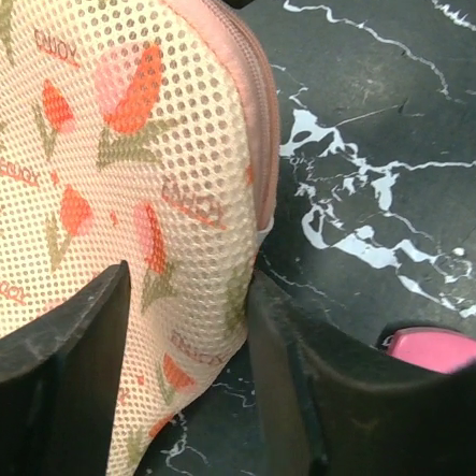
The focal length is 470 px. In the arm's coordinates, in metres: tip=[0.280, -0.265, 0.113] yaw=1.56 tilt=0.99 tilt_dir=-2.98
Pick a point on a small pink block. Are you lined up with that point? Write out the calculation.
Small pink block: at (438, 349)
Going straight down, the gripper lands at: (185, 281)
Error right in the picture ≈ 0.090 m
Error up in the picture ≈ -0.032 m
Picture right, in the arm's axes = (cos(yaw), sin(yaw)) = (cos(1.56), sin(1.56)) = (0.011, 1.000)
Picture up, in the arm's axes = (-sin(yaw), cos(yaw)) = (-1.000, 0.011)
Move = error right × picture right + error up × picture up = 0.090 × (0.011, 1.000) + (-0.032) × (-1.000, 0.011) = (0.033, 0.090) m
Target = tip + move = (0.280, -0.265) + (0.033, 0.090) = (0.313, -0.175) m
Length of the move = √(0.033² + 0.090²) = 0.096 m
Lined up (within 0.02 m)? 0.096 ≥ 0.02, so no
